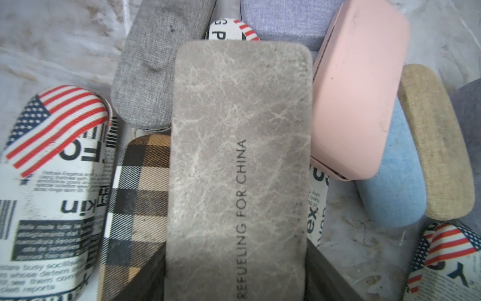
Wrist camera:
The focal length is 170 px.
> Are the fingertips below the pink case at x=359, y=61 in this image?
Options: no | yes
yes
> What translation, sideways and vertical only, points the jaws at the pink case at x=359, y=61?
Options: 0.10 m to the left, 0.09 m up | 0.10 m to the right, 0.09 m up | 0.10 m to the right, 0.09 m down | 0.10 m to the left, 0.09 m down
0.10 m to the right, 0.09 m up
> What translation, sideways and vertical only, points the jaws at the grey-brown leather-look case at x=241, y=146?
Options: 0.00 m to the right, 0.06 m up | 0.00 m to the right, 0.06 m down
0.00 m to the right, 0.06 m up
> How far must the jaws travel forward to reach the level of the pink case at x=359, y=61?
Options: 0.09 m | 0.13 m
0.09 m
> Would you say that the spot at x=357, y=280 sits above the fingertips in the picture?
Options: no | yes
no
